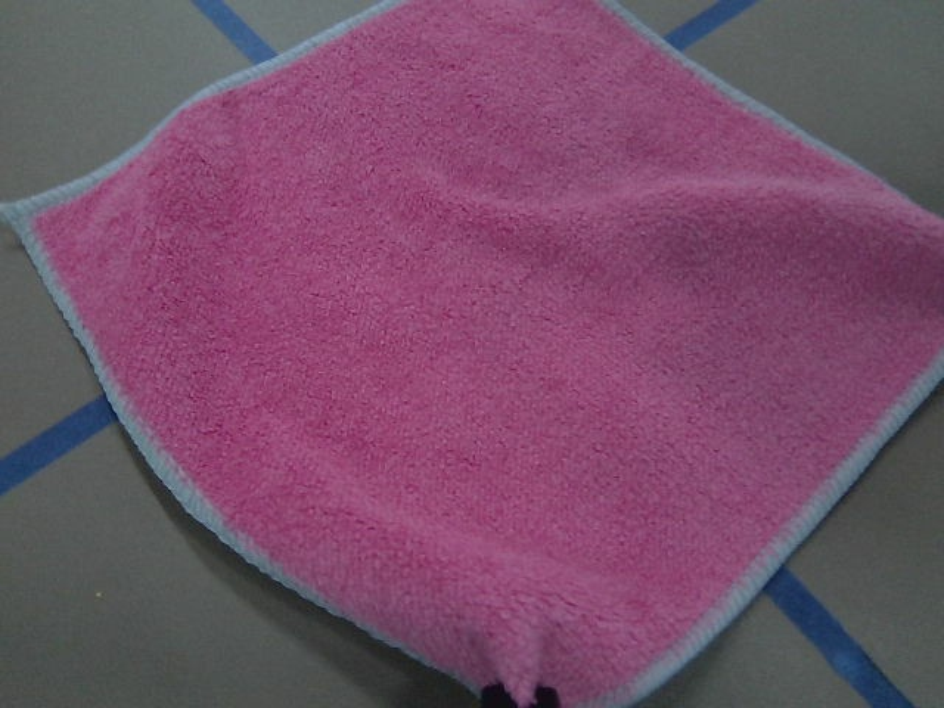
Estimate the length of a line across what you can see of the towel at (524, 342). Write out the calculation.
Physical span ~ 25.6 cm
Edge pixels: (177, 110), (807, 532)
Span in the image = sqrt((807 - 177)**2 + (532 - 110)**2) = 758 px
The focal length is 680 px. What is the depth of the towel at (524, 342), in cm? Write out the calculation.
Depth = focal length * physical span / span in the image = 680 * 25.6 / 758 = 23.0 cm
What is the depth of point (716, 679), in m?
0.18
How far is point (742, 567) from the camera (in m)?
0.19
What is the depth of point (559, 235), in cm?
23.1
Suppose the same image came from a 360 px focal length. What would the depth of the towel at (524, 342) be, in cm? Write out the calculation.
Depth = focal length * physical span / span in the image = 360 * 25.6 / 758 = 12.2 cm
